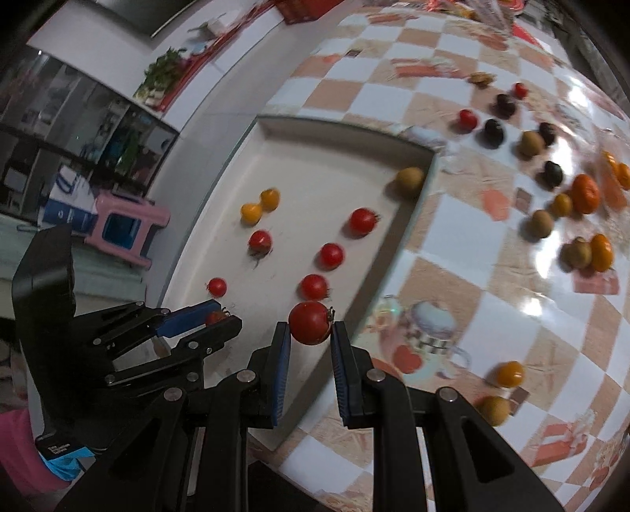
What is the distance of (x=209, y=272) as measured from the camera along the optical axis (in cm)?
26.6

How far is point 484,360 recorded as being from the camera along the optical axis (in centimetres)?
14.8

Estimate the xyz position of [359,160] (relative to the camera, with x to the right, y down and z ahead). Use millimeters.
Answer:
(49, -107, 220)

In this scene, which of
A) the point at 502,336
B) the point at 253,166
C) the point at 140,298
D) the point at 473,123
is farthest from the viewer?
the point at 140,298

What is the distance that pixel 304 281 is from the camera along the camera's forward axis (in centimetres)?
19.8

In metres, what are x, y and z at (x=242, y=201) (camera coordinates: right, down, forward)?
(-0.078, -0.078, 0.267)

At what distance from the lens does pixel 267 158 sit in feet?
0.874

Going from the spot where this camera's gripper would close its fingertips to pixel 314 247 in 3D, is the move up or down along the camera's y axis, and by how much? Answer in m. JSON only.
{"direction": "up", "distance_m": 0.056}

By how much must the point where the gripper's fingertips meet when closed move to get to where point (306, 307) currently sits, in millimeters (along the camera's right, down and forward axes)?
(-3, -18, -11)

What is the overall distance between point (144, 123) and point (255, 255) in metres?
1.655

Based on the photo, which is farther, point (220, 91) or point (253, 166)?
point (220, 91)

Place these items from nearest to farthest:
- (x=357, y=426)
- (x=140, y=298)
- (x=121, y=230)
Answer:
(x=357, y=426), (x=121, y=230), (x=140, y=298)

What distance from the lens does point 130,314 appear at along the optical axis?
15.3 centimetres

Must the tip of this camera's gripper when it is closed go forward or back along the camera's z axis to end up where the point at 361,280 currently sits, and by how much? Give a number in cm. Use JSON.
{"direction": "forward", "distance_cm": 6.9}

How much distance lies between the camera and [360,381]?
7.6cm

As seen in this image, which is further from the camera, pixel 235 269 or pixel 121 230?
pixel 121 230

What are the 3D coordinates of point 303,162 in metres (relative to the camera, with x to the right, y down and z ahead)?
(-0.006, -0.115, 0.244)

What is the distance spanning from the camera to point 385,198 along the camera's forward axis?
0.203m

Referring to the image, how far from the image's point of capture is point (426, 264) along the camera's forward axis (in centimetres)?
18.3

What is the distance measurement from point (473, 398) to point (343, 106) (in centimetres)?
33.3

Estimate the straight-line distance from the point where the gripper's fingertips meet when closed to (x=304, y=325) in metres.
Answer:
0.018

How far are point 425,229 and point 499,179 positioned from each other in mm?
97

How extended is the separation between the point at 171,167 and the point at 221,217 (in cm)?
152.6

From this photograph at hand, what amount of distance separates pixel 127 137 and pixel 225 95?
0.741 meters

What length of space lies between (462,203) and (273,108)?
0.274m

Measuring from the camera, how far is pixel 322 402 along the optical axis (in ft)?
0.643

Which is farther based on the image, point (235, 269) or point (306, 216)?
point (235, 269)
